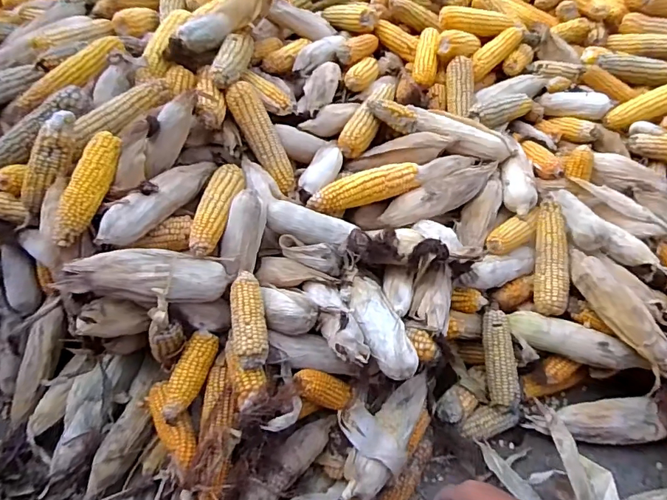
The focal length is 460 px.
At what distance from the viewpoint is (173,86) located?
76.1 centimetres

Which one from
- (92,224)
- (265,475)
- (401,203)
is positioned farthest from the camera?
(401,203)

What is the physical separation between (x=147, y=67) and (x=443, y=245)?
0.560 meters

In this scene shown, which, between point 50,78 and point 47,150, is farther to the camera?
point 50,78

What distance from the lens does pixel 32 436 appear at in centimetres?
70.8

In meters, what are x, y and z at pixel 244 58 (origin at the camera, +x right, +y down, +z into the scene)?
(-0.156, -0.337, 0.812)

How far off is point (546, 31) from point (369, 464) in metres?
0.949

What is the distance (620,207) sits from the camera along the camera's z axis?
765mm

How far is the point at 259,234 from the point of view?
67.0 centimetres

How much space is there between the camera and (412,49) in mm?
1008

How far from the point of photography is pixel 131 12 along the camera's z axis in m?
0.920

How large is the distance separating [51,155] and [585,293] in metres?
0.816

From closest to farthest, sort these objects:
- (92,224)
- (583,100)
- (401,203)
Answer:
(92,224) < (401,203) < (583,100)

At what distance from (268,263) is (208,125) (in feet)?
0.752

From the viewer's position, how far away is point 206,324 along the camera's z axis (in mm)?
655

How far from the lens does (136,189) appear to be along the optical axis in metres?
0.653

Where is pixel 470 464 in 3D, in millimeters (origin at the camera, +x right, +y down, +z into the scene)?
(216, 338, 715)

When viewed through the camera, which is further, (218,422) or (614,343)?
(614,343)

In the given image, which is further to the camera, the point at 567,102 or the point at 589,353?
the point at 567,102

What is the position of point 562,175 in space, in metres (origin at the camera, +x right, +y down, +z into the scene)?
(0.406, -0.131, 0.798)

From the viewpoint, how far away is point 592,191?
786 millimetres

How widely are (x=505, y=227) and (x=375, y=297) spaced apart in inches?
11.15

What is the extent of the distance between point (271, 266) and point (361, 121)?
32.1cm
